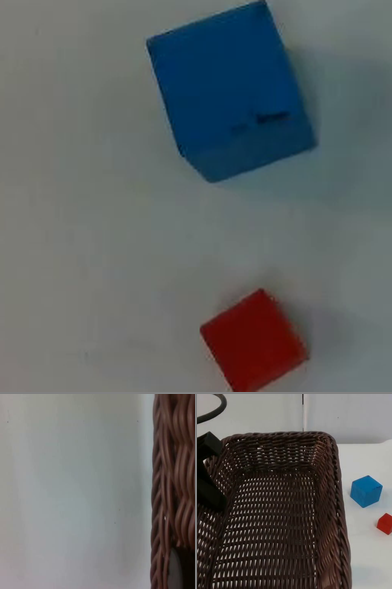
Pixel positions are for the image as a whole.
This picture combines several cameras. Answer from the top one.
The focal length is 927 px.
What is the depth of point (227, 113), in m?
0.351
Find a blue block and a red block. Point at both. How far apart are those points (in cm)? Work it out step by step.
Blue block: at (232, 90), depth ≈ 35.3 cm
Red block: at (255, 340), depth ≈ 35.3 cm
Gap across the image ≈ 9.6 cm
Depth gap = 35.3 - 35.3 = 0.0 cm
Total distance = √(gap across the image² + depth gap²) = √(9.6² + 0.0²) = 9.6 cm
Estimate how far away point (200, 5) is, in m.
0.421
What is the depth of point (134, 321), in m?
0.388
